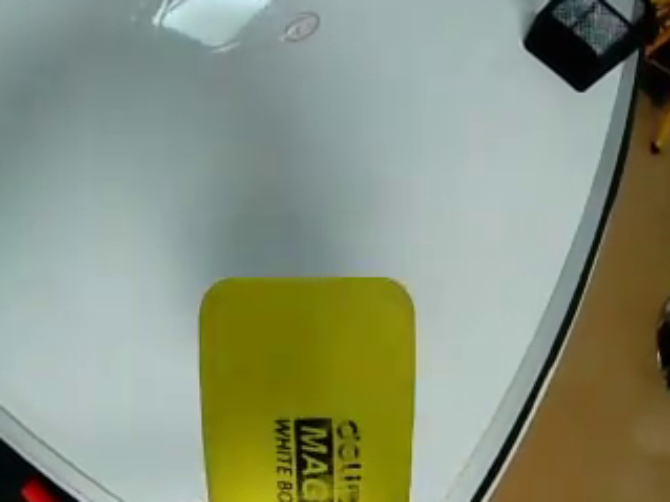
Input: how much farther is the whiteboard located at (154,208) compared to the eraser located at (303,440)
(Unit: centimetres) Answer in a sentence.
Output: Compared with the eraser located at (303,440), the whiteboard located at (154,208) is farther from the lens by 16.8cm.
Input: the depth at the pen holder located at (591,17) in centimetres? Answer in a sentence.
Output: The depth of the pen holder located at (591,17) is 28.3cm.
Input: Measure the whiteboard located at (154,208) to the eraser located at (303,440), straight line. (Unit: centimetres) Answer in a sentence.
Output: The direct distance between the whiteboard located at (154,208) and the eraser located at (303,440) works out to 20.8cm.
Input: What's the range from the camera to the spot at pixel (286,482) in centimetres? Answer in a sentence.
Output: The spot at pixel (286,482) sits 8.5cm from the camera.
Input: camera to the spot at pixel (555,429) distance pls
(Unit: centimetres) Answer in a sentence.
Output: From where the picture was taken, the spot at pixel (555,429) is about 110.2cm away.
